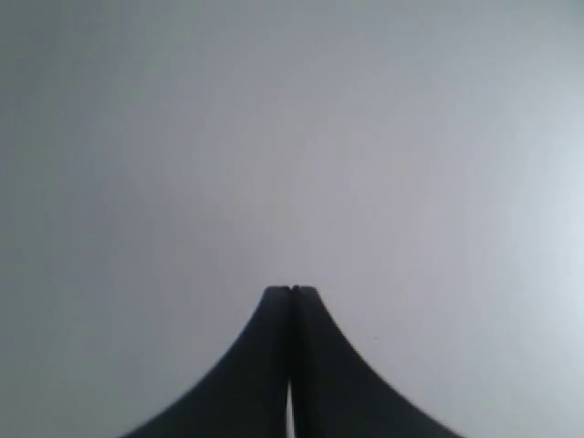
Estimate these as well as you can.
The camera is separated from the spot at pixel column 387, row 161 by 38 cm.
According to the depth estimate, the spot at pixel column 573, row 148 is 40 cm from the camera.
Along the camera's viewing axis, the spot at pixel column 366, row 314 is 36 cm out.
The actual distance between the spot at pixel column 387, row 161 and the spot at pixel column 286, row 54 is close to 13 cm.
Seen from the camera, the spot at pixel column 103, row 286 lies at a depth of 34 cm.
